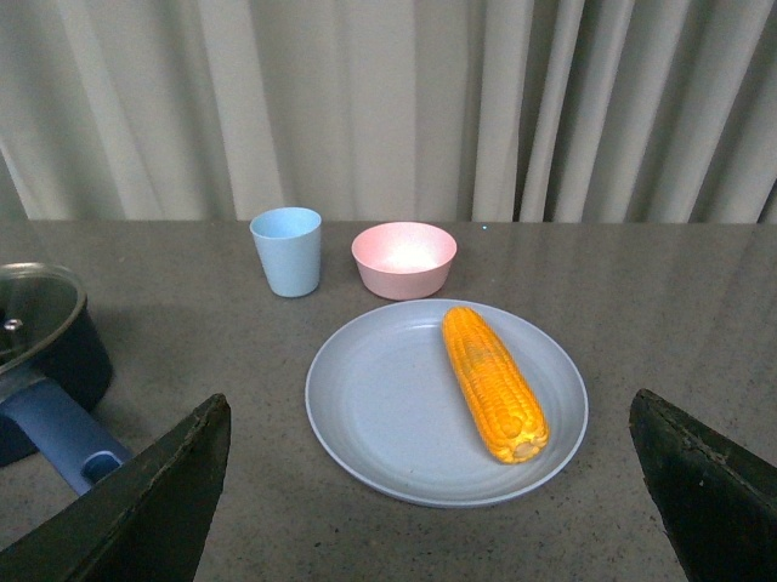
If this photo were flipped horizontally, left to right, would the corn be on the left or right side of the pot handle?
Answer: left
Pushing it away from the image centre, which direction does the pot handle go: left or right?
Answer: left
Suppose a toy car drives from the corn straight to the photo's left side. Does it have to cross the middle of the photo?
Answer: yes
